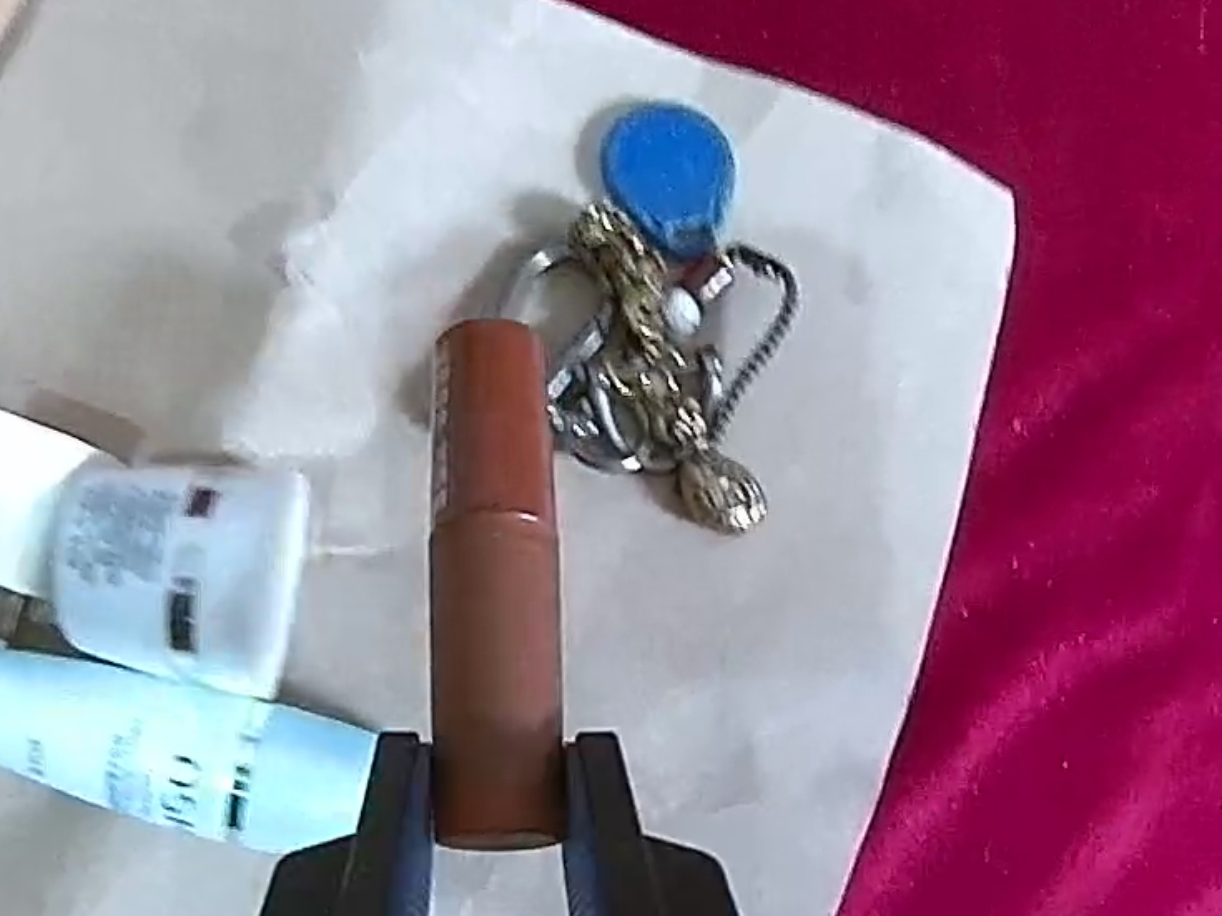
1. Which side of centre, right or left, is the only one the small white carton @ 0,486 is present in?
left
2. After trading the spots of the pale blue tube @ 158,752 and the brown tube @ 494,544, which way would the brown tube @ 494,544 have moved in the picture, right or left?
left
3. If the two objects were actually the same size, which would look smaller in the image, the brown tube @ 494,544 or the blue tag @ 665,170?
the blue tag
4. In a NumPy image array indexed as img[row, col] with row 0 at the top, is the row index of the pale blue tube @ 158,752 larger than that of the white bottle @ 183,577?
yes
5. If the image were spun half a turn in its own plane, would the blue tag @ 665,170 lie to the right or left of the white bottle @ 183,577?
left
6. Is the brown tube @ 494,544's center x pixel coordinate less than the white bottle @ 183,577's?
no
